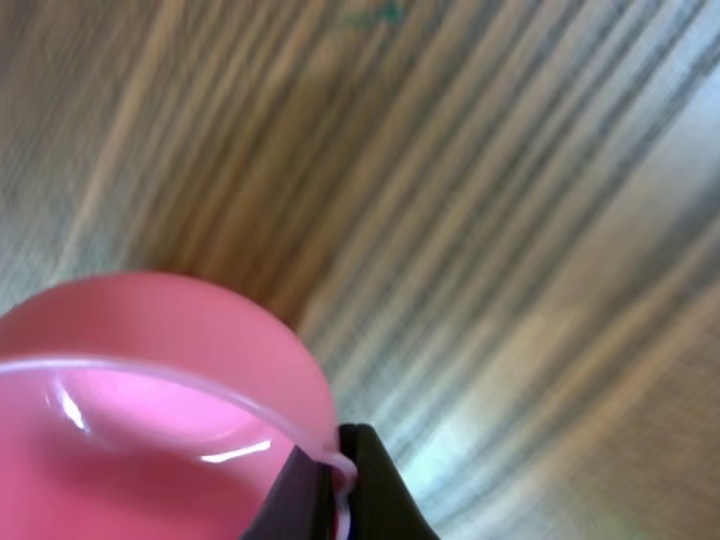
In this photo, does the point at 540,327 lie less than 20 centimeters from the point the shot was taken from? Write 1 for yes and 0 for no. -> 1
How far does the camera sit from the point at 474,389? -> Depth: 13.2 centimeters.
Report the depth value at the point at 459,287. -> Looks like 12.2 centimeters.
